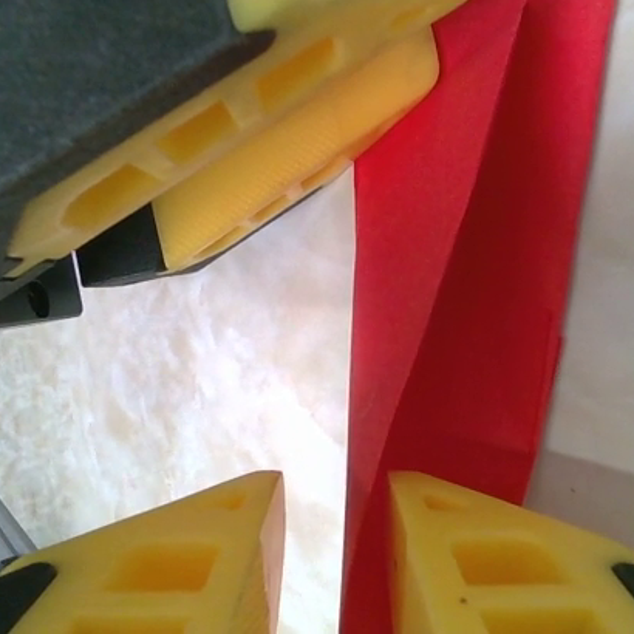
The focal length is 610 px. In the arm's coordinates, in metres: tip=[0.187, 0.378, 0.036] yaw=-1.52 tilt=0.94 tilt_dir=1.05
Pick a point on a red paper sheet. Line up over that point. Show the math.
Red paper sheet: pixel (458, 279)
Going straight down, the gripper lands at: (433, 466)
Gap right in the image: about 0.006 m
Gap up in the image: about 0.034 m
Image right, in the arm's axes = (cos(yaw), sin(yaw)) = (cos(-1.52), sin(-1.52)) = (0.051, -0.999)
Image up, in the arm's axes = (-sin(yaw), cos(yaw)) = (0.999, 0.051)
Move = gap right * image right + gap up * image up = 0.006 * (0.051, -0.999) + 0.034 * (0.999, 0.051) = (0.034, -0.004) m
Target = tip + move = (0.187, 0.378) + (0.034, -0.004) = (0.221, 0.374) m
Length of the move = sqrt(0.034^2 + (-0.004)^2) = 0.034 m
Lined up already (within 0.02 m)? 0.034 >= 0.02, so no
